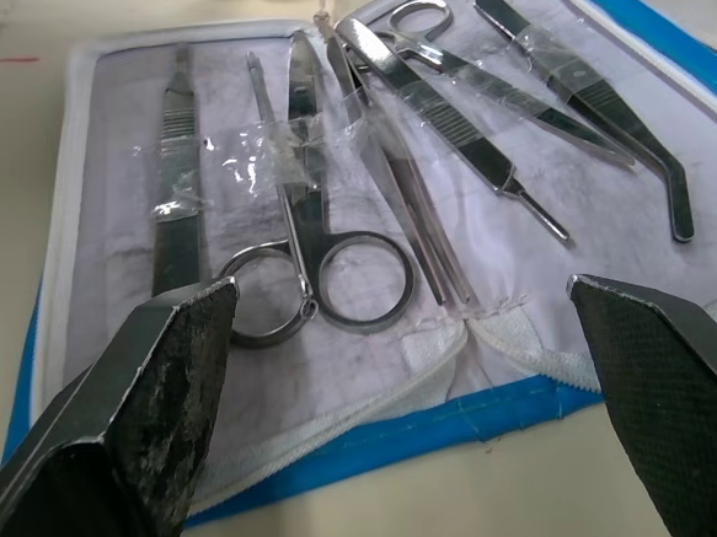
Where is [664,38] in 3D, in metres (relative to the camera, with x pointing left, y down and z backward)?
(-0.092, -0.069, -0.141)

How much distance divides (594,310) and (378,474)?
0.053 m

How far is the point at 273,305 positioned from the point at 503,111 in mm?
85

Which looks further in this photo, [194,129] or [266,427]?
[194,129]

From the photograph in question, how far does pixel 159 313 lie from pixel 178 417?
0.015 metres

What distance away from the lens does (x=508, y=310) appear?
103 millimetres

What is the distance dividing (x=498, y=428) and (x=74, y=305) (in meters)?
0.091

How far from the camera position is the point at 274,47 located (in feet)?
0.531

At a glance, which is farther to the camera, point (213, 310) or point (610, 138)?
point (610, 138)

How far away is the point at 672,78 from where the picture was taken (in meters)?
0.132

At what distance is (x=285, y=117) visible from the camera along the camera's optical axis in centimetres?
13.8

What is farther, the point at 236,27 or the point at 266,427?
the point at 236,27

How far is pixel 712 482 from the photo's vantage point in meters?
0.062

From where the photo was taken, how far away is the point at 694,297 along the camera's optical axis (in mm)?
100

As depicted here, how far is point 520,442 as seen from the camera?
0.304 ft

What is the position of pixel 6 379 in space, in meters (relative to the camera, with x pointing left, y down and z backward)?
(0.075, 0.024, -0.102)

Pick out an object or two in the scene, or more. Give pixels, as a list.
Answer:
- ring-handled silver scissors (315, 257)

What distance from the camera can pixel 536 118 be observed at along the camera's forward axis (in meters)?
0.132
